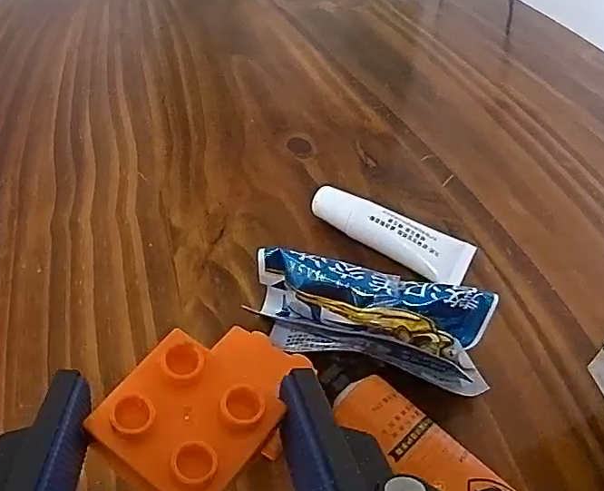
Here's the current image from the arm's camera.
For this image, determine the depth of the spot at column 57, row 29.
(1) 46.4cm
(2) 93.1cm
1
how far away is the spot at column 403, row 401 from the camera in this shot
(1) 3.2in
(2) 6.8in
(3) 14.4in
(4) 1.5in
2
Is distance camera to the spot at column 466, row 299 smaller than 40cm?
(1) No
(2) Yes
2
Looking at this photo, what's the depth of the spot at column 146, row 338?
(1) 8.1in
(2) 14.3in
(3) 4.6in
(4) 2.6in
1
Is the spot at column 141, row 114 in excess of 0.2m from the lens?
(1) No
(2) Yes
2
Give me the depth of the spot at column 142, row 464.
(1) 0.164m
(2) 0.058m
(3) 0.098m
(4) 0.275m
3
